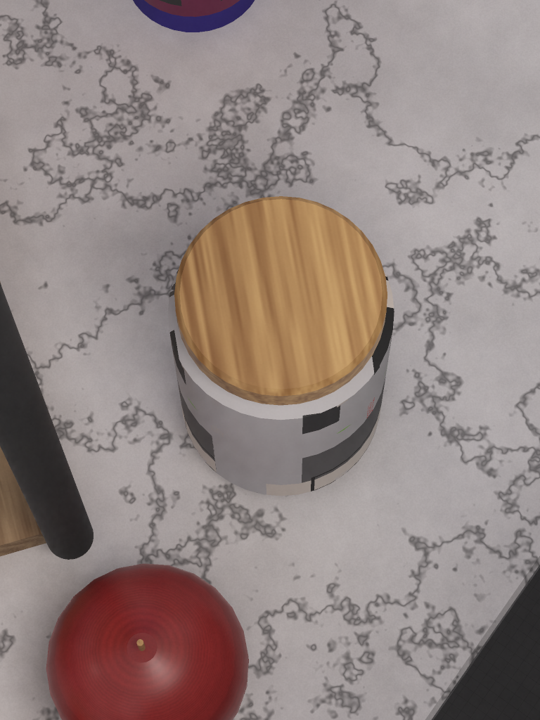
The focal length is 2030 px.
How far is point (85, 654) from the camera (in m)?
0.757
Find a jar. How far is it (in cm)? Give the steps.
Pixel: (280, 344)
Edges: (169, 332), (388, 358)
Apparent span = sqrt((388 - 169)**2 + (358 - 332)**2) = 221 px
Real span ~ 8.1 cm
Distance from the camera = focal length * real span / apparent span = 2030 * 8.1 / 221 = 74.4 cm
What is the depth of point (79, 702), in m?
0.758
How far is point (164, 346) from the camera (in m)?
0.866
